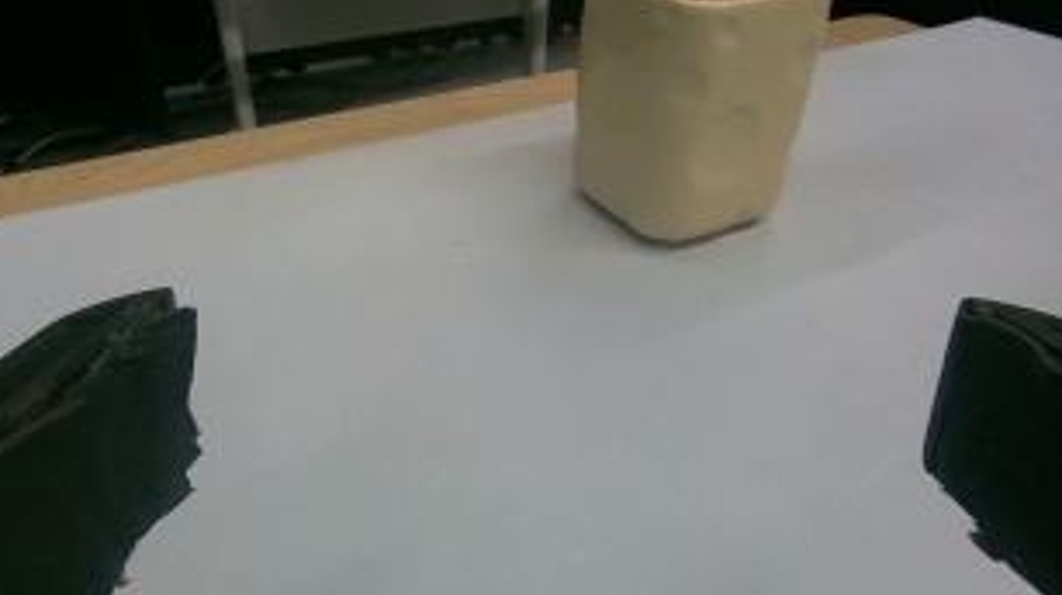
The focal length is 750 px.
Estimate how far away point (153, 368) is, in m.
0.079
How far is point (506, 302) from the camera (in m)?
0.314
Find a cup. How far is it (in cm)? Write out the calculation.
Location: (697, 88)
Opposite edges: (683, 236), (707, 2)
Apparent size = √((707 − 683)² + (236 − 2)²) = 235 px
Actual size ≈ 10.1 cm
Distance = focal length × actual size ÷ apparent size = 750 × 10.1 ÷ 235 = 32.2 cm
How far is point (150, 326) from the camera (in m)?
0.079
